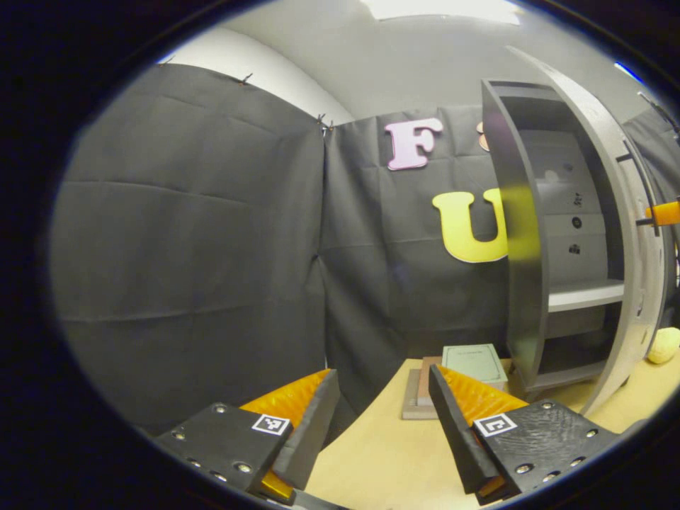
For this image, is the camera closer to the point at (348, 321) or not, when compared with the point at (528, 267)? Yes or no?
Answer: no
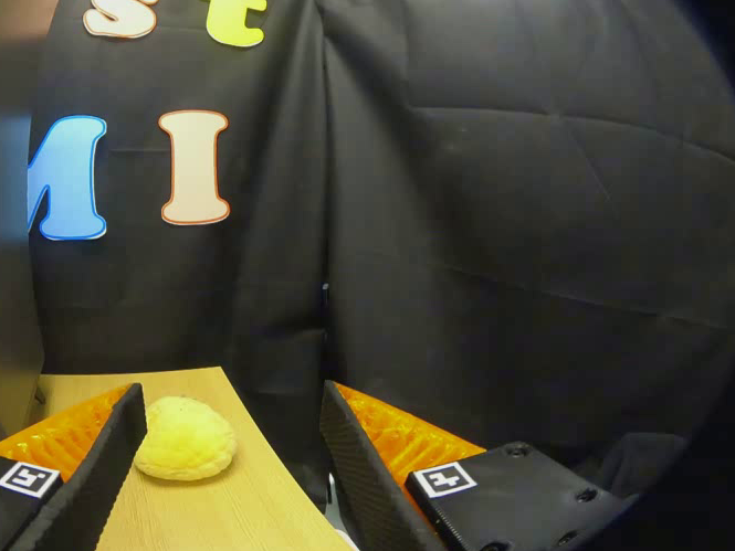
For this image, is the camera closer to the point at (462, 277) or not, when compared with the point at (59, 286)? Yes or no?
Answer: no
